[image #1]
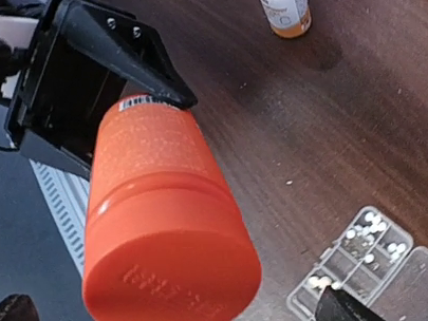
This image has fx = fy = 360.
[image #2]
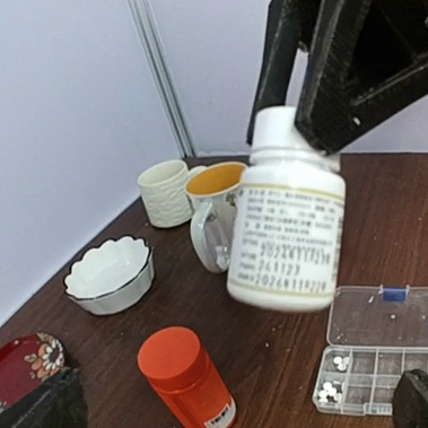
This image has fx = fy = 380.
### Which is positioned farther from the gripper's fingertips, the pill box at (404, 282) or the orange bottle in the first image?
pill box

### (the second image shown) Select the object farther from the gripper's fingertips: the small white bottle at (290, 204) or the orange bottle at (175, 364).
orange bottle

